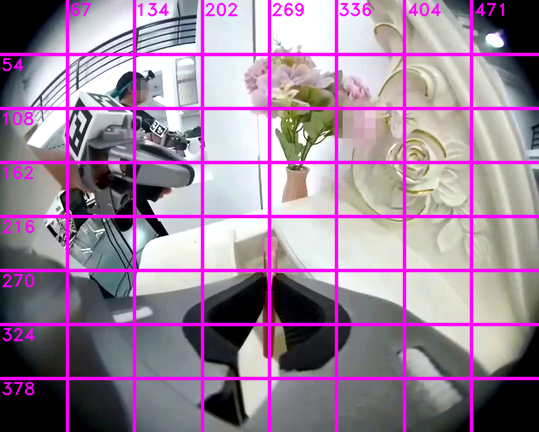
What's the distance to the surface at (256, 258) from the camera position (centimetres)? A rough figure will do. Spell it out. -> Nineteen centimetres.
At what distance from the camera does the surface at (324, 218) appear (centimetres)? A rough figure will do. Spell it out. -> Seventeen centimetres.
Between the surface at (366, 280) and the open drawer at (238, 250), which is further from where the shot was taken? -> The open drawer at (238, 250).
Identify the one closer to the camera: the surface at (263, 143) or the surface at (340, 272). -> The surface at (340, 272).
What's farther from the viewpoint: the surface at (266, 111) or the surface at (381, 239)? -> The surface at (381, 239).
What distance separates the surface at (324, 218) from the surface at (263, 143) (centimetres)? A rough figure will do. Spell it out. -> Fifty centimetres.
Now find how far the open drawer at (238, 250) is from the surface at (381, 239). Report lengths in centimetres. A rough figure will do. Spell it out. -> Nineteen centimetres.
